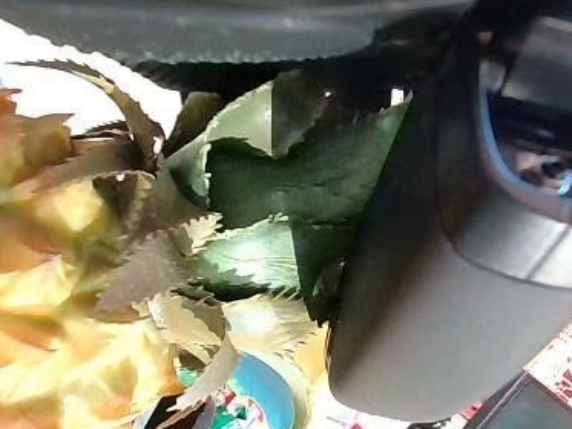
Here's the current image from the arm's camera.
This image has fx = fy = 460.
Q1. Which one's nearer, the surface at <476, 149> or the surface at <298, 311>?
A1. surface at <476, 149>

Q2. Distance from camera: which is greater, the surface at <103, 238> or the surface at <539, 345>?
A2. surface at <103, 238>

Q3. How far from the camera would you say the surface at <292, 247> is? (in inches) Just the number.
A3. 3.1

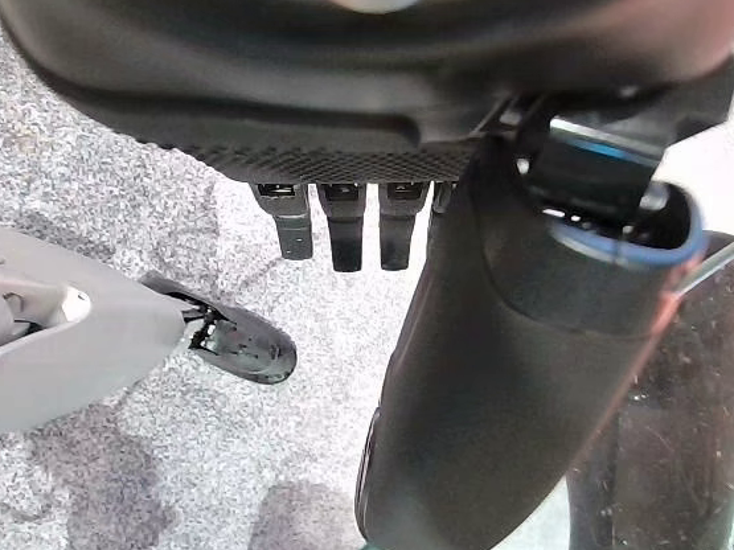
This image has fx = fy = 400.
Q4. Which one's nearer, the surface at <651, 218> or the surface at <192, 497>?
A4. surface at <651, 218>

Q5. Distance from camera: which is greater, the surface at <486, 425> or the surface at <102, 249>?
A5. surface at <102, 249>

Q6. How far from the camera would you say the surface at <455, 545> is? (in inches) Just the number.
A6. 3.2

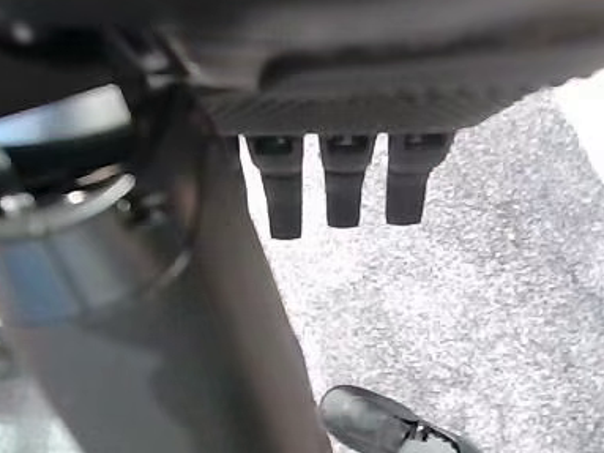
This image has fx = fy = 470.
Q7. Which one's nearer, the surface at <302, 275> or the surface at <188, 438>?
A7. surface at <188, 438>

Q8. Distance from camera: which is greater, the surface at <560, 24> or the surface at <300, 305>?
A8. surface at <300, 305>

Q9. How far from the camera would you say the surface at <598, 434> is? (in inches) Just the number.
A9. 19.3

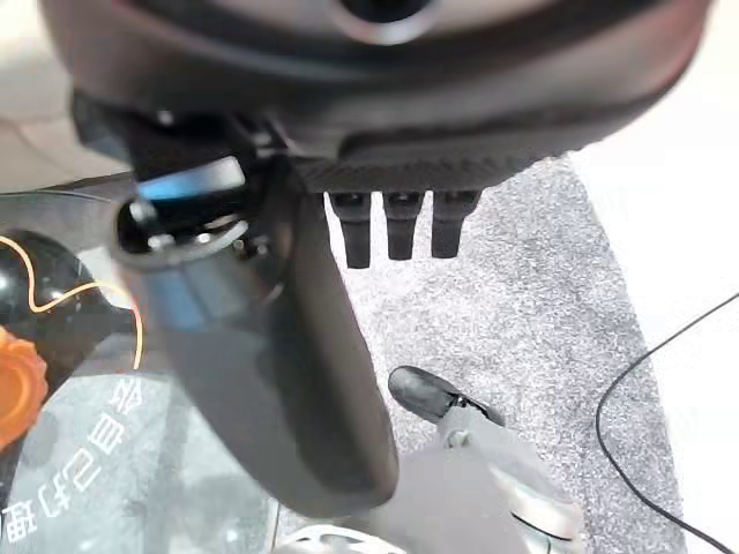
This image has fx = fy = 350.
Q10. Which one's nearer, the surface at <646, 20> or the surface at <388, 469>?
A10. surface at <646, 20>

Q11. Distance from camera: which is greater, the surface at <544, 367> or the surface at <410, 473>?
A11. surface at <544, 367>

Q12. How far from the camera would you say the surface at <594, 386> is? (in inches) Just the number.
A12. 20.6

